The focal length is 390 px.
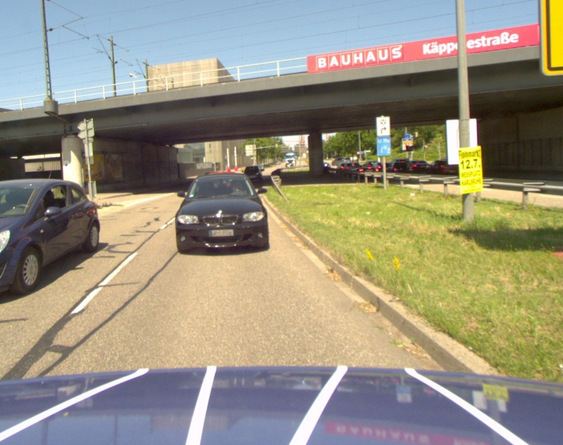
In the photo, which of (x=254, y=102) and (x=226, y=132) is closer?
(x=254, y=102)

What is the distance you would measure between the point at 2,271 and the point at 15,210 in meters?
2.42

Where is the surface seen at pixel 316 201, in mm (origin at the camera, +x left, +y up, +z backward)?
(-1255, 901, -16185)

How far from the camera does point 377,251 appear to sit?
6853mm

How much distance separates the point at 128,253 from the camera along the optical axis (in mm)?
7556

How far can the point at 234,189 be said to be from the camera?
868cm

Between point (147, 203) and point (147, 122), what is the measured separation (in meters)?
9.63

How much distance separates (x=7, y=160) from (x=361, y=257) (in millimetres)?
66306

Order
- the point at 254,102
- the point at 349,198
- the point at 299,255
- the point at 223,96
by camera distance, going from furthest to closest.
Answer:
the point at 254,102
the point at 223,96
the point at 349,198
the point at 299,255

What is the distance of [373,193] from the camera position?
1918 cm

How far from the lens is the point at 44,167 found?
61.4m

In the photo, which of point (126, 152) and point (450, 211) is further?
point (126, 152)

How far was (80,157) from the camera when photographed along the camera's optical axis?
27.4m

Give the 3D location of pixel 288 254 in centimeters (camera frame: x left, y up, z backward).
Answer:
(-5, -57, -752)

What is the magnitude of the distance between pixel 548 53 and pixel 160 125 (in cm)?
2489

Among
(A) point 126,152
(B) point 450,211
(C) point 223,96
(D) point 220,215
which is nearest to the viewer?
(D) point 220,215

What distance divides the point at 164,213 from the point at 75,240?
28.2ft

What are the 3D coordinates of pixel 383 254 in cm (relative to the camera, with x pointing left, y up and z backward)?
(-154, -47, -666)

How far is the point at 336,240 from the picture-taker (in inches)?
299

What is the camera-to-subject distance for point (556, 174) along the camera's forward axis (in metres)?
29.7

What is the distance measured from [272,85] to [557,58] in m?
19.2

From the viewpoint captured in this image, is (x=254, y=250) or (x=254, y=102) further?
(x=254, y=102)

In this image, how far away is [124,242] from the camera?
872cm
